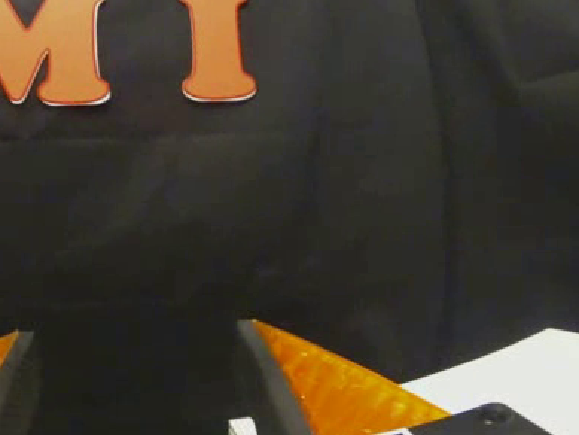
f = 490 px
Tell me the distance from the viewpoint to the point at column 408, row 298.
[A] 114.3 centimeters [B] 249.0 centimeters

A

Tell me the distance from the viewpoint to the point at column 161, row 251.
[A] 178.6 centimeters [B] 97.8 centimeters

B

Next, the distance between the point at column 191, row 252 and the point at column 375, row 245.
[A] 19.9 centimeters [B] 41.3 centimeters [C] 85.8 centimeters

B

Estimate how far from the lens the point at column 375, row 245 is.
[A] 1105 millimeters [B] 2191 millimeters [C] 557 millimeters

A

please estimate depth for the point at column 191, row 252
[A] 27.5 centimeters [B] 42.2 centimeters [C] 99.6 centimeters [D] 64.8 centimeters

C

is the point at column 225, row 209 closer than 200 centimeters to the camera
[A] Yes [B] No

A

